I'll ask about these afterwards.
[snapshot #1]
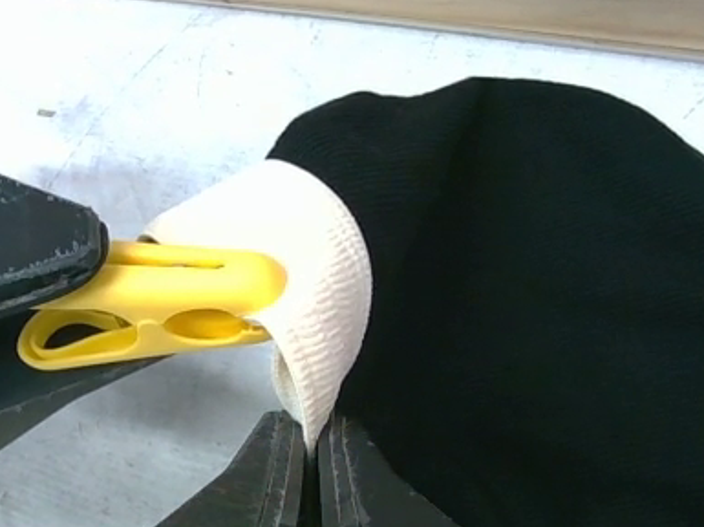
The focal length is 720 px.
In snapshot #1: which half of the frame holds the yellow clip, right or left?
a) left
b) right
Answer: a
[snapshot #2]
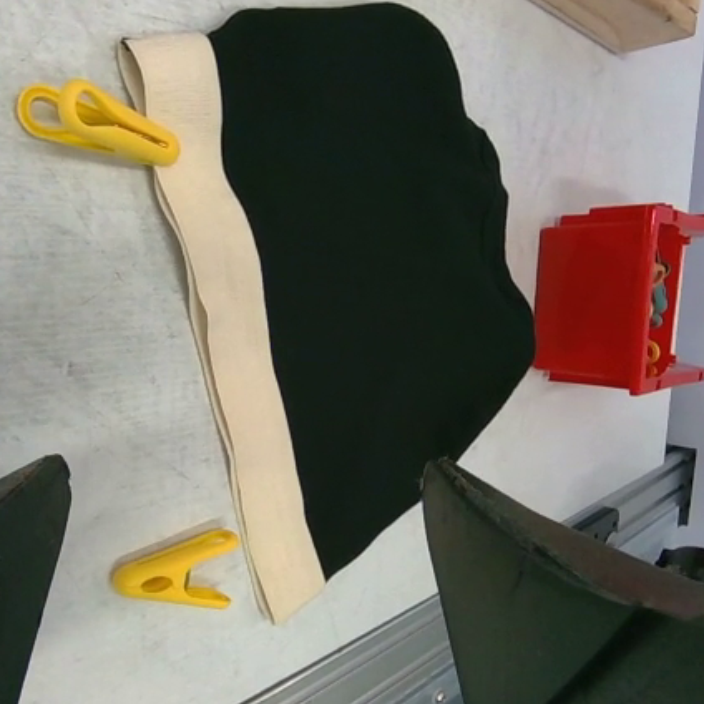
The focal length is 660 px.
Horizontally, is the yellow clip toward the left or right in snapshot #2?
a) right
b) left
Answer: b
